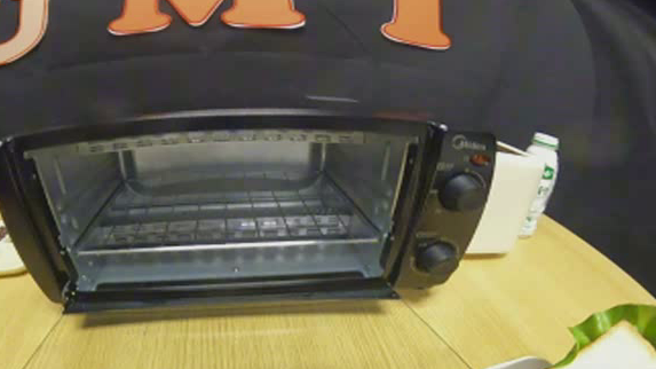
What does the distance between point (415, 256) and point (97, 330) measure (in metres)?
0.286

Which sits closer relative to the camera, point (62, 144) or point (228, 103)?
point (62, 144)

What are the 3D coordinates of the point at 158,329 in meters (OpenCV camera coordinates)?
(-0.140, 0.134, 0.265)

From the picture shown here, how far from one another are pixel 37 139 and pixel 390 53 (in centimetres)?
69.5

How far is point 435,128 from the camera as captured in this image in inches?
10.52

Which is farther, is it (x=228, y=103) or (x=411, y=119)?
(x=228, y=103)

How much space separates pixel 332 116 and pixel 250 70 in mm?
521

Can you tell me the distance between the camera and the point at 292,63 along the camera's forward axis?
0.718 meters

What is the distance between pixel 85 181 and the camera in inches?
12.03

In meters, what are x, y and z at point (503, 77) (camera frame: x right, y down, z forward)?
(0.429, -0.323, 0.809)

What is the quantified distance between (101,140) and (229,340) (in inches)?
7.92

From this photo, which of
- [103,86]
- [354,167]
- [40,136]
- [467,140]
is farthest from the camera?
[103,86]

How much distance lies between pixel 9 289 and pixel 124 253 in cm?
17.7

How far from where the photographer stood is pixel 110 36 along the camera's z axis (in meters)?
0.603

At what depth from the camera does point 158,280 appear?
290 mm

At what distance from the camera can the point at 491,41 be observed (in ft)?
2.510

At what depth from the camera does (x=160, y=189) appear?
475mm

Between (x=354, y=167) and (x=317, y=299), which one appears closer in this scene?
(x=317, y=299)

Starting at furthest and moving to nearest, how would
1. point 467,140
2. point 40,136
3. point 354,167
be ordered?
point 354,167
point 467,140
point 40,136

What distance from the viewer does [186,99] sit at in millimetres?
708

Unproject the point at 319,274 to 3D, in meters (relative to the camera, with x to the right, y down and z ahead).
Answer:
(-0.006, 0.090, 0.320)

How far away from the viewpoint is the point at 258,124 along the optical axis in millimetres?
240

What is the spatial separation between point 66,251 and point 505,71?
3.079 feet
